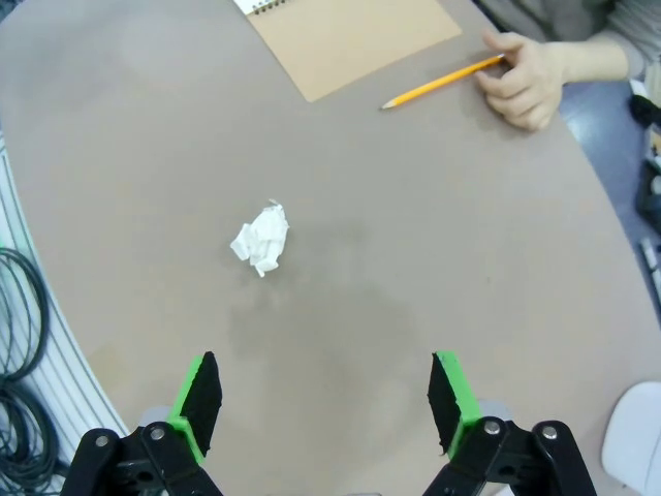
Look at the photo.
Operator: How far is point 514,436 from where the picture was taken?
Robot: 8.7 cm
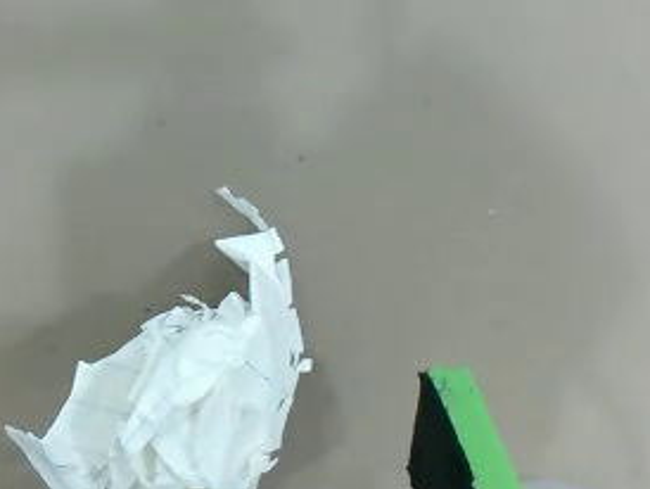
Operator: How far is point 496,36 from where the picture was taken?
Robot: 15.7 cm
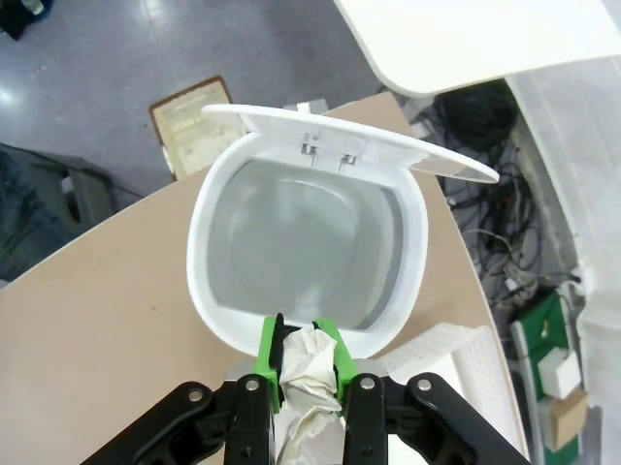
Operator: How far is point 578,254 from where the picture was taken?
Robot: 125.4 cm
